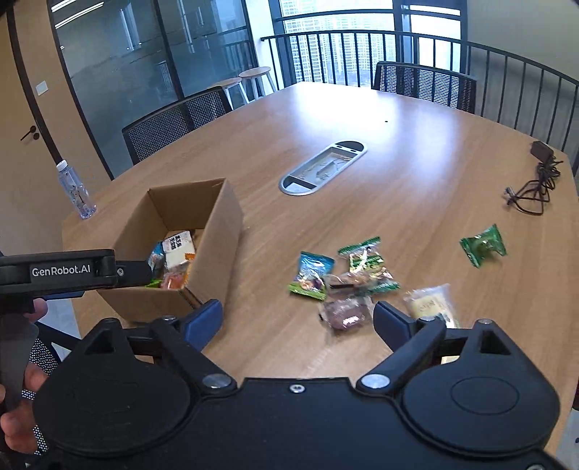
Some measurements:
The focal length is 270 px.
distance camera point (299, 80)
209.4 cm
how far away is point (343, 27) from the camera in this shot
163.1 cm
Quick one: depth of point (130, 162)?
179.1 cm
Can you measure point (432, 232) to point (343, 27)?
208.8 cm
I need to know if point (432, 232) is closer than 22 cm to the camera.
no
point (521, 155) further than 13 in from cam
yes
